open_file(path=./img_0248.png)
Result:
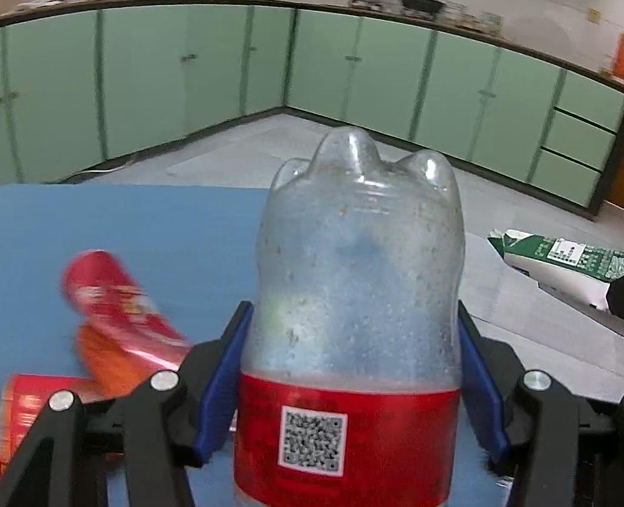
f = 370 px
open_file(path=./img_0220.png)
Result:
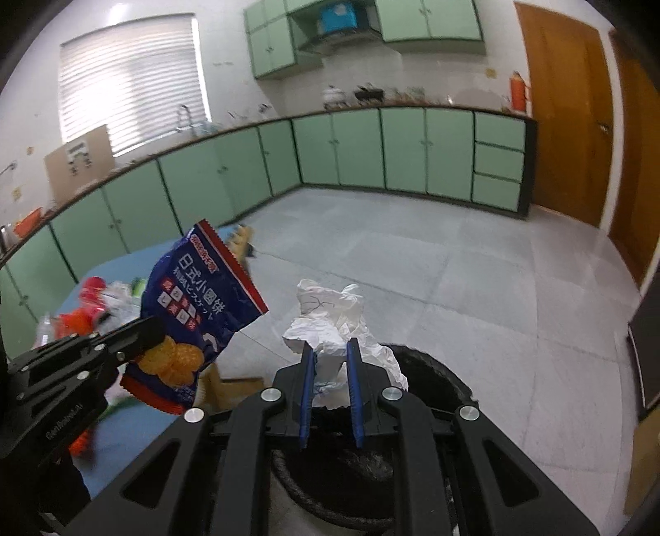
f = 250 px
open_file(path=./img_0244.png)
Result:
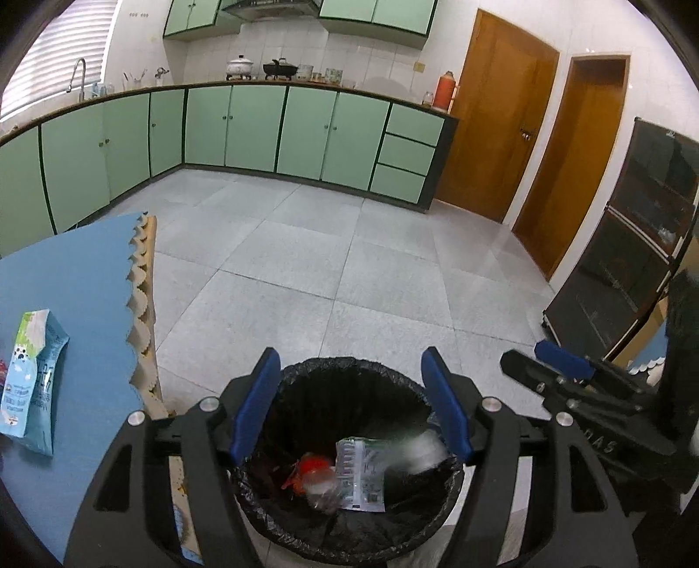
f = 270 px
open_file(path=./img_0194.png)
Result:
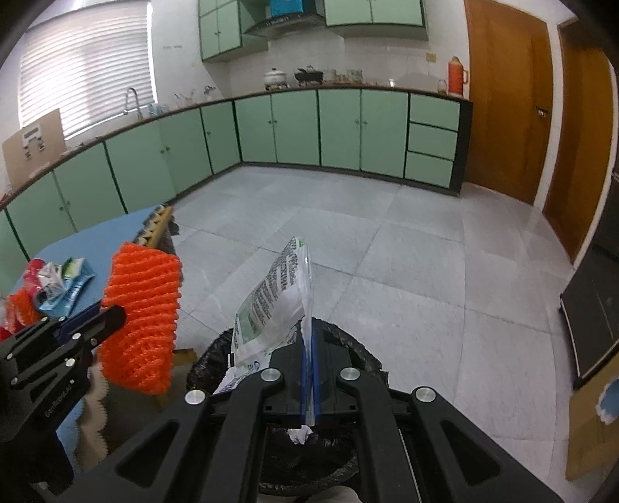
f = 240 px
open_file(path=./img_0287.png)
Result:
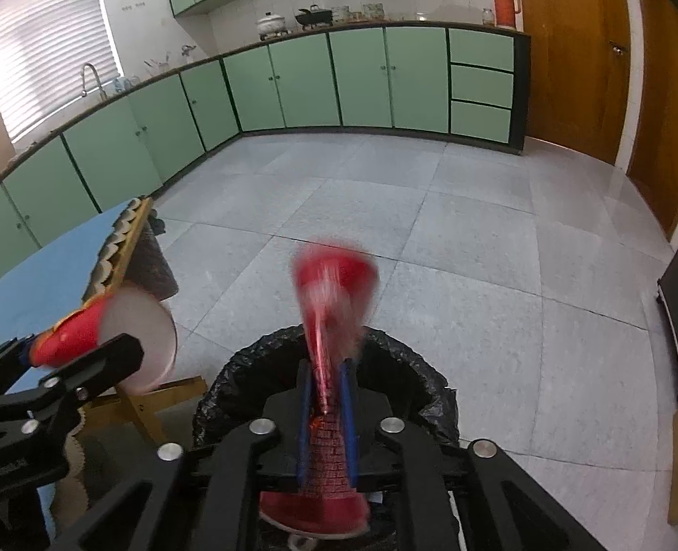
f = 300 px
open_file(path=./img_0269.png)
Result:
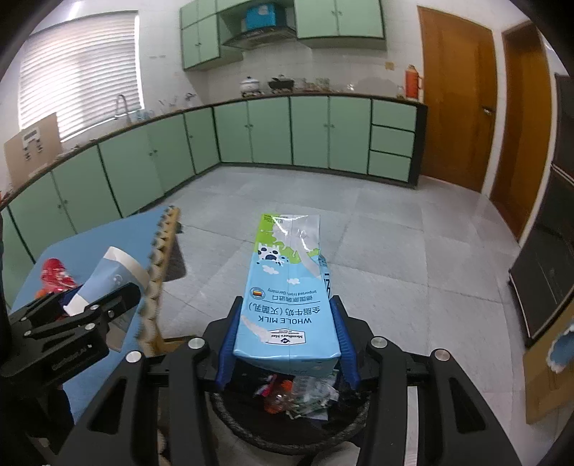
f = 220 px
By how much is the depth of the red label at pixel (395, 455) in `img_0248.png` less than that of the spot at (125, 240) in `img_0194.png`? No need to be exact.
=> 27cm
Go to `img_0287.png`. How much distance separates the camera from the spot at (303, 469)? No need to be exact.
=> 6cm
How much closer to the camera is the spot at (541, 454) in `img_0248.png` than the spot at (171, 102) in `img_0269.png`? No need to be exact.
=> 187cm
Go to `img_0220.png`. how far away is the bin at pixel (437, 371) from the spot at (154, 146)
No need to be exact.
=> 241cm
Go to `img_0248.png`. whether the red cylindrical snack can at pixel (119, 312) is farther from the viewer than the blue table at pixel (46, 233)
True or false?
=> false
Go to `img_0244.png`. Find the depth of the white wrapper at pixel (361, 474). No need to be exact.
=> 44cm
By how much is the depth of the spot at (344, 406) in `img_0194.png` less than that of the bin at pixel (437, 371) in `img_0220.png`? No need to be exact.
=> 33cm
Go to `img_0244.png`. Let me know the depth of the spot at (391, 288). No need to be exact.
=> 111cm
